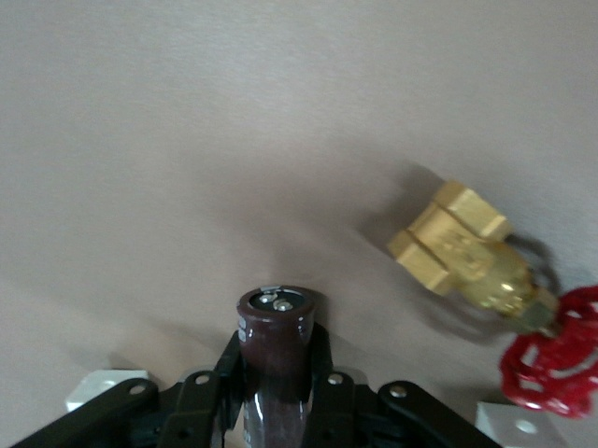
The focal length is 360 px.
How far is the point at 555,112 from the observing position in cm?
12.8

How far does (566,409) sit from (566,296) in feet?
0.138

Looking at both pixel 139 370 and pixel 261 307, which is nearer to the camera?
pixel 261 307

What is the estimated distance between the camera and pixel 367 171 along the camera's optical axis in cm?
14.0

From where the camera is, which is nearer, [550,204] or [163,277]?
[550,204]

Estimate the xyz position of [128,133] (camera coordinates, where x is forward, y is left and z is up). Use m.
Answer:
(0.147, 0.071, 0.039)

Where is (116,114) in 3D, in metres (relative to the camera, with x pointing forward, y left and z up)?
(0.146, 0.075, 0.046)

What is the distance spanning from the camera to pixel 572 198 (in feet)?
0.438

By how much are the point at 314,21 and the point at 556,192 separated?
110 millimetres

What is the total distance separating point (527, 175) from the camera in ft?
0.439

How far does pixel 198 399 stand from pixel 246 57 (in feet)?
0.390

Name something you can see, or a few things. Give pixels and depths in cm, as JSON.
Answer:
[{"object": "dark brown electrolytic capacitor", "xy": [273, 337], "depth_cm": 12.7}]

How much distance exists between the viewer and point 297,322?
129mm

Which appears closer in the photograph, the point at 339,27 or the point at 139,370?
the point at 339,27

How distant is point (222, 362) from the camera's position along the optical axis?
0.132m

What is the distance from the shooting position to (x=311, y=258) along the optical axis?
5.91 inches

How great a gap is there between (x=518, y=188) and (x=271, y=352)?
0.110 meters

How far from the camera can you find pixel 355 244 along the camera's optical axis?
14.7cm
